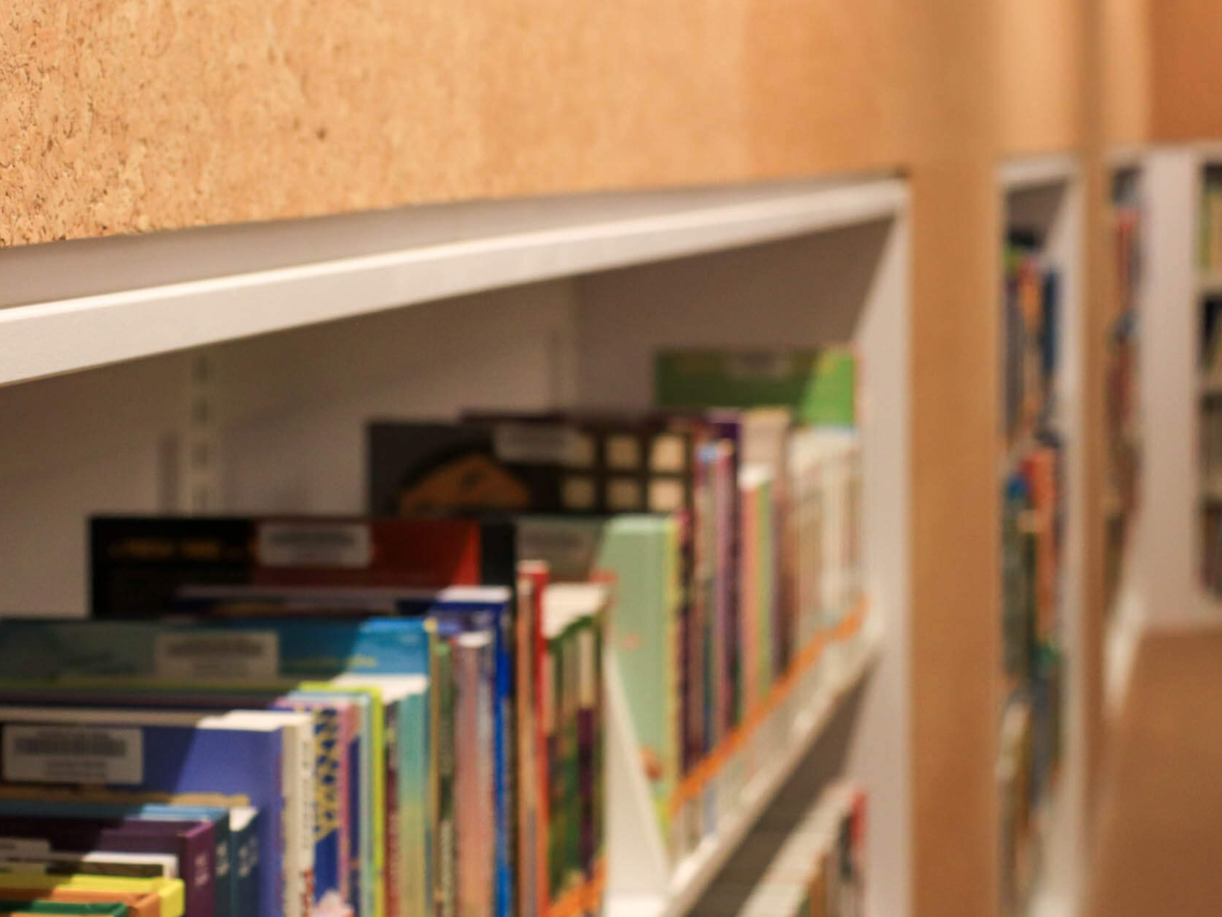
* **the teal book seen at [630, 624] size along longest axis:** 25cm
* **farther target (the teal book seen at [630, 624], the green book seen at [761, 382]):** the green book
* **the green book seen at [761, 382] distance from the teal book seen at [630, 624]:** 58cm
